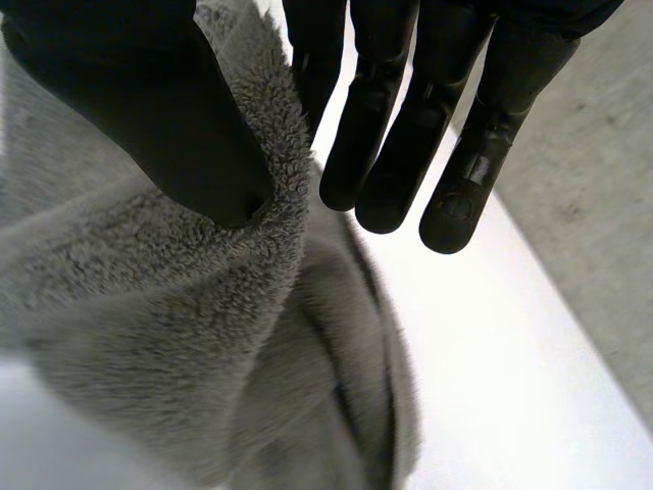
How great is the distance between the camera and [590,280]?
1.764 ft

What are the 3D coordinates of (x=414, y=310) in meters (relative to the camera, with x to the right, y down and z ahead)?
(0.080, 0.060, 0.351)

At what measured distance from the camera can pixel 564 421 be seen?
0.41 meters

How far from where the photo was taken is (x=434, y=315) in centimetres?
36.3

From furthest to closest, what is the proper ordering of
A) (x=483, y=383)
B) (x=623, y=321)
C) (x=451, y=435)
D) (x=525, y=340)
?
(x=623, y=321) → (x=525, y=340) → (x=483, y=383) → (x=451, y=435)

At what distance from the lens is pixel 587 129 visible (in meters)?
0.52

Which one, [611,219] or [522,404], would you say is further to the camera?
[611,219]

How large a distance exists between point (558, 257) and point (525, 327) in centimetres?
16.4

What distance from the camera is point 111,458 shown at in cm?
17.8

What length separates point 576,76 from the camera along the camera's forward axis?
515mm

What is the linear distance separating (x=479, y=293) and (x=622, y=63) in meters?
0.34

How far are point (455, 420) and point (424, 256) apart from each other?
15.3 cm

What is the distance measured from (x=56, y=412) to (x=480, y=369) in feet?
1.06

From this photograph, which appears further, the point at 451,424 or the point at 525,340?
the point at 525,340

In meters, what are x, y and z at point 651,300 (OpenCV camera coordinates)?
(0.408, 0.073, 0.494)

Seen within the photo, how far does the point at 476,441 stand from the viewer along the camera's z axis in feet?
1.04

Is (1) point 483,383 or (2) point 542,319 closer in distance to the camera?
(1) point 483,383

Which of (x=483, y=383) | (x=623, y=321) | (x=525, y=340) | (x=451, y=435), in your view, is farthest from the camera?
(x=623, y=321)

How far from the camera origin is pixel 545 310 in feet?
1.67

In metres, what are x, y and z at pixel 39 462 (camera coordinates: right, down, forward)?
(-0.117, 0.092, 0.165)

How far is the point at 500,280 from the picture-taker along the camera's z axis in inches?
18.68

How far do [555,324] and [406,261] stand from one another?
26.9 cm

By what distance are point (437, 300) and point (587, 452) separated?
8.86 inches
